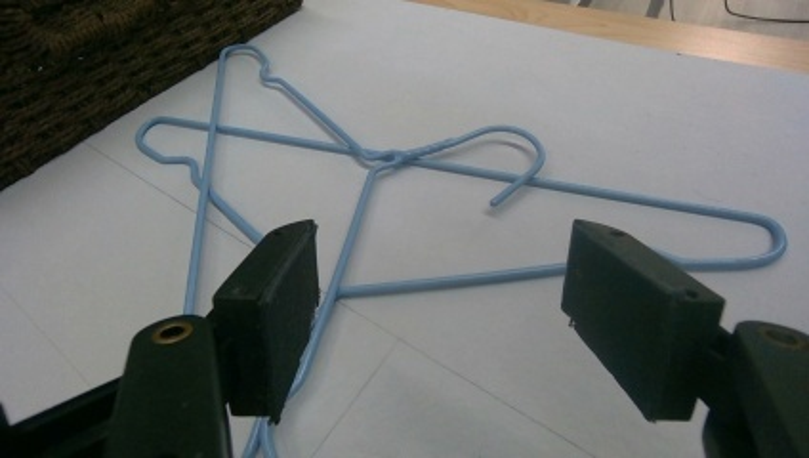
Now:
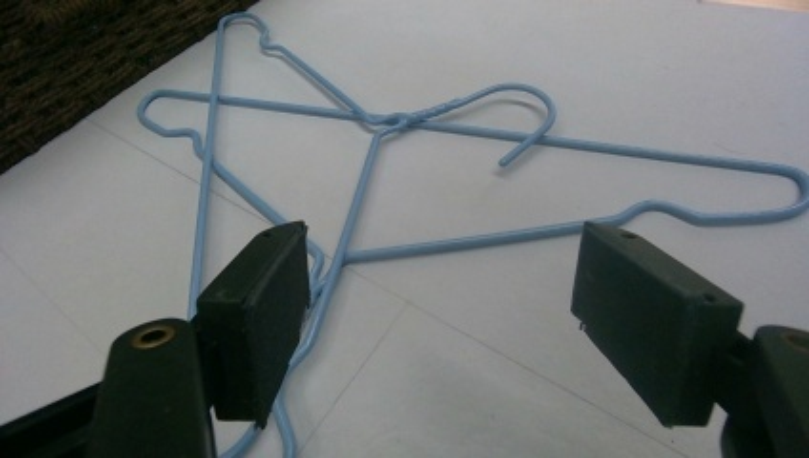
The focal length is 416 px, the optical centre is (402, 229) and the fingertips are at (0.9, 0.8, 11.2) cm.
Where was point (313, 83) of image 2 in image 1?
[311, 116]
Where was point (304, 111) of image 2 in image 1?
[301, 144]
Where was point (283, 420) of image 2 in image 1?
[271, 455]
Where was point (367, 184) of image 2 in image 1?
[362, 219]
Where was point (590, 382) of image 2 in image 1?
[575, 424]
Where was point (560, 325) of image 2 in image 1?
[545, 365]
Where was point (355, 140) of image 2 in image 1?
[351, 174]
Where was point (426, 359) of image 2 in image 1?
[415, 397]
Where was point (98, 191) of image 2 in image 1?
[92, 216]
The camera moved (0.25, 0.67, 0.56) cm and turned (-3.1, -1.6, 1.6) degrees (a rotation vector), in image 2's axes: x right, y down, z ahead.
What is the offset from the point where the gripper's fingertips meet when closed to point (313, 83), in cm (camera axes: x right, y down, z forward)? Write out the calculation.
In image 1: (311, 116)
Lens distortion: small
Corrected for the turn = (311, 116) rotated by (3.1, 1.6, -1.6) degrees = (318, 95)
Shift in y = 95 - 83 = 12 px
Pixels from centre = 95 - 229 = -134 px
Depth = (focal length * move down - pixels from centre * move ahead) / shift = (416 * 0.67 - (-134) * 0.56) / 12 = (278.72 - (-75.04)) / 12 = 353.76 / 12 = 29.5 cm
Right of the camera = (x - centre x) * depth / focal length = (313 - 402) * 29.5 / 416 = -6.3 cm
Down from the camera = (y - centre y) * depth / focal length = (83 - 229) * 29.5 / 416 = -10.4 cm
From the fingertips = (right, down, depth) - fingertips = (-6.3, -10.4, 29.5) - (0.9, 0.8, 11.2) = (-7.2, -11.2, 18.3) cm
If I closed now, would that point be between the fingertips? no
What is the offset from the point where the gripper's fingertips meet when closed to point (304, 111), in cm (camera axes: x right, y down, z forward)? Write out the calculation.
In image 1: (301, 144)
Lens distortion: small
Corrected for the turn = (301, 144) rotated by (3.1, 1.6, -1.6) degrees = (309, 124)
Shift in y = 124 - 111 = 13 px
Pixels from centre = 124 - 229 = -105 px
Depth = (focal length * move down - pixels from centre * move ahead) / shift = (416 * 0.67 - (-105) * 0.56) / 13 = (278.72 - (-58.8)) / 13 = 337.52 / 13 = 26.0 cm
Right of the camera = (x - centre x) * depth / focal length = (304 - 402) * 26.0 / 416 = -6.1 cm
Down from the camera = (y - centre y) * depth / focal length = (111 - 229) * 26.0 / 416 = -7.4 cm
From the fingertips = (right, down, depth) - fingertips = (-6.1, -7.4, 26.0) - (0.9, 0.8, 11.2) = (-7.0, -8.2, 14.8) cm
If I closed now, would that point be between the fingertips? no
